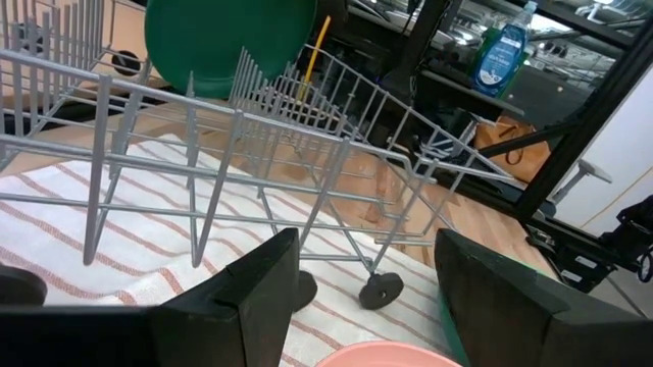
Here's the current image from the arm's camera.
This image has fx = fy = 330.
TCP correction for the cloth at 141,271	Left 153 millimetres; down 90 millimetres.
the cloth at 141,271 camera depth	248 millimetres.
